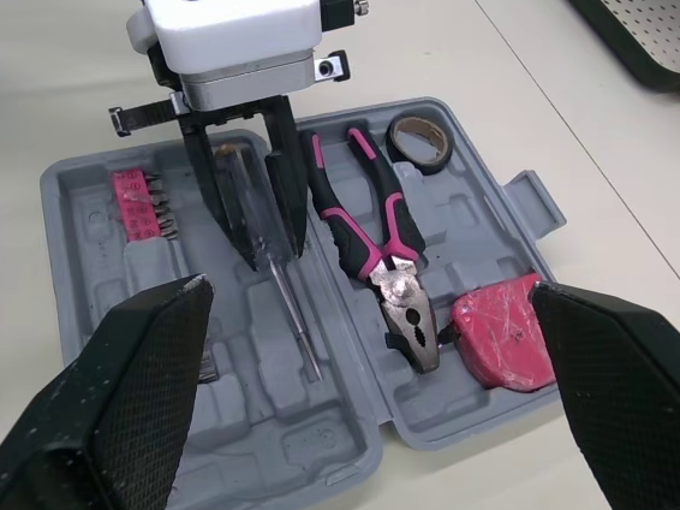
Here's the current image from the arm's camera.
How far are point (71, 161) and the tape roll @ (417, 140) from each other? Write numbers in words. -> twenty centimetres
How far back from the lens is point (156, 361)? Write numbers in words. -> seven centimetres
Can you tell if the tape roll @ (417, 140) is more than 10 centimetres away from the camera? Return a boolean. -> true
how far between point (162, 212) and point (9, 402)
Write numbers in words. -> eleven centimetres
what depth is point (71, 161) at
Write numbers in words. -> twenty-five centimetres
